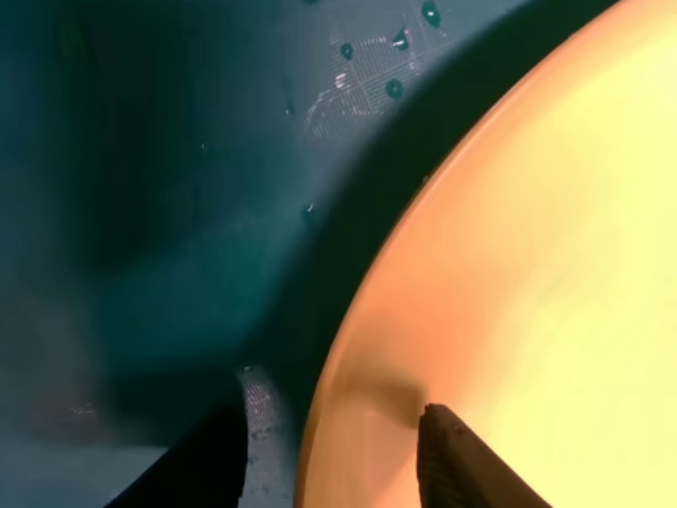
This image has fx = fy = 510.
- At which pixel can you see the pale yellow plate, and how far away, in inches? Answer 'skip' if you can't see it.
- 611,278, 4.0 inches
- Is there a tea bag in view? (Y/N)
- N
